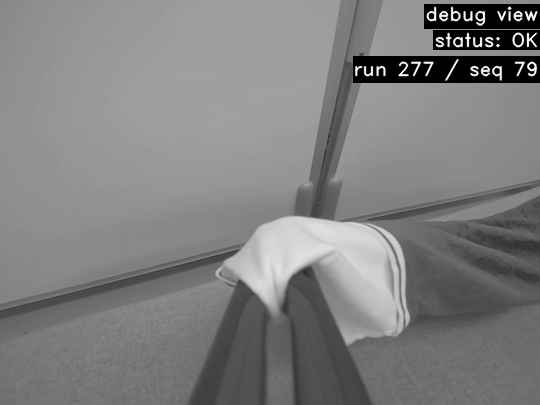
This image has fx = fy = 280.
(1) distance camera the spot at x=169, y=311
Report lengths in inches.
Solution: Measured from the camera, the spot at x=169, y=311 is 10.6 in away.
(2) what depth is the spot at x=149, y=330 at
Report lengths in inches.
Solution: The estimated depth of the spot at x=149, y=330 from the camera is 10.0 in.
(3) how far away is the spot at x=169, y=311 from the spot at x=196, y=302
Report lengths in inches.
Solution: The vector from the spot at x=196, y=302 to the spot at x=169, y=311 has a length of 1.0 in.
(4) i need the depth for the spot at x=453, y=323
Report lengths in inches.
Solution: The range from the camera to the spot at x=453, y=323 is 10.1 in.
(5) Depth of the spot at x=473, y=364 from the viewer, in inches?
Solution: Measured from the camera, the spot at x=473, y=364 is 9.0 in away.
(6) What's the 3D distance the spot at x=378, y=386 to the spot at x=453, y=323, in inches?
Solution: The Euclidean distance from the spot at x=378, y=386 to the spot at x=453, y=323 measures 4.3 in.
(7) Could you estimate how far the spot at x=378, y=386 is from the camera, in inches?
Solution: From where the picture was taken, the spot at x=378, y=386 is about 8.3 in away.
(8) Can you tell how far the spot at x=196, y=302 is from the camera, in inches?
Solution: The depth at the spot at x=196, y=302 is 10.9 in.
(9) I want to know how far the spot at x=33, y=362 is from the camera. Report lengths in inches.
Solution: From where the picture was taken, the spot at x=33, y=362 is about 9.0 in away.
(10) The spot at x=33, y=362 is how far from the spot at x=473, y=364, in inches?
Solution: The 3D distance between the spot at x=473, y=364 and the spot at x=33, y=362 comes to 15.3 in.
